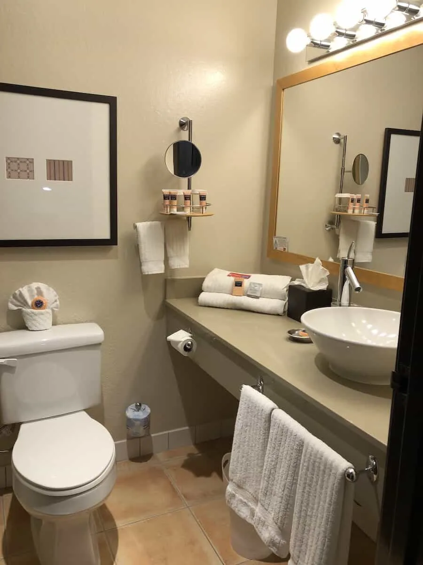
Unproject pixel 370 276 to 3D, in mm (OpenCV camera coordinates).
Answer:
(621, -23, 1794)

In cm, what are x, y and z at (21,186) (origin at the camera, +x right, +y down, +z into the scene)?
(-80, -40, 193)

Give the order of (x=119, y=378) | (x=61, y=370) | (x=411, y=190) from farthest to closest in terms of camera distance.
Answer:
(x=119, y=378) > (x=61, y=370) > (x=411, y=190)

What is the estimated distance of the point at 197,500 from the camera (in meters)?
2.10

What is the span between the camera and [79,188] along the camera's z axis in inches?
79.9

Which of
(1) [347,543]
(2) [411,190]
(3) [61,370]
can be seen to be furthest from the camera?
(3) [61,370]

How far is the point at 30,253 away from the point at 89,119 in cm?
63

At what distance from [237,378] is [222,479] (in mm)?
821

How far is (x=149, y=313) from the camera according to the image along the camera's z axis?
2309mm

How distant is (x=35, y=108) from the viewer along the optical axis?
6.23ft

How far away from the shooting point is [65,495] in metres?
1.50

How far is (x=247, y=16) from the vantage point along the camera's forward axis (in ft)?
7.32

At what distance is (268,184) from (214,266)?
0.52 meters

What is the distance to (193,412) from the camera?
2523 mm

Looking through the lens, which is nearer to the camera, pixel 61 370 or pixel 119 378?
pixel 61 370

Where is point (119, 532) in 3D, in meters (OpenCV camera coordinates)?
(-0.38, 1.03, 1.90)

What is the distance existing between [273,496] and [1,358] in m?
1.18

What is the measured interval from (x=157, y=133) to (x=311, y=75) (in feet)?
2.43

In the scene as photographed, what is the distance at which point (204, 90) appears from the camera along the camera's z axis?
221 centimetres

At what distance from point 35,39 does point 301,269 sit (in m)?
1.44

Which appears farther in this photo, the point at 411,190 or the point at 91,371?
the point at 91,371

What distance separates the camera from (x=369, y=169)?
5.87 ft
